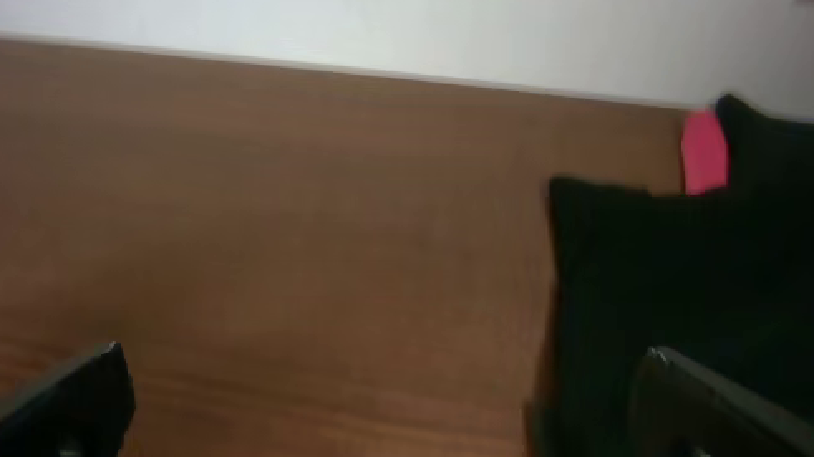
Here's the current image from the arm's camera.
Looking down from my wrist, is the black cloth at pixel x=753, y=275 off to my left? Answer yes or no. No.
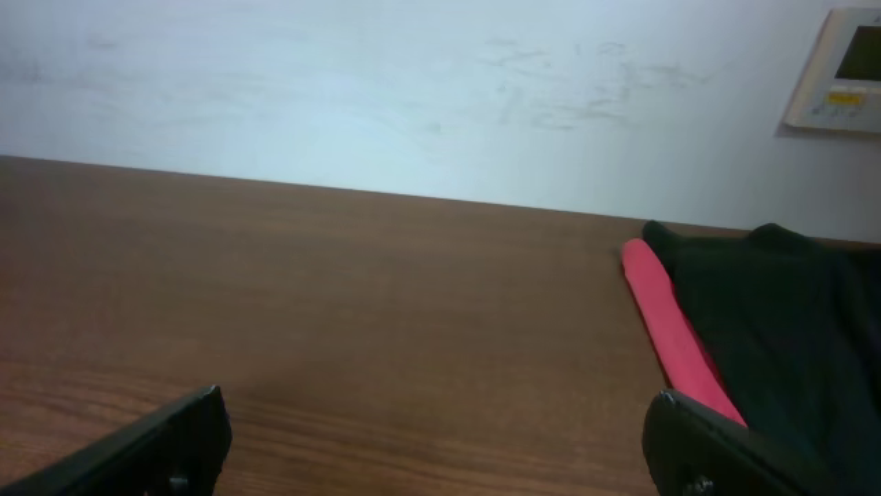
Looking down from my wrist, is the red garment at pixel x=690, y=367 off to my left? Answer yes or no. No.
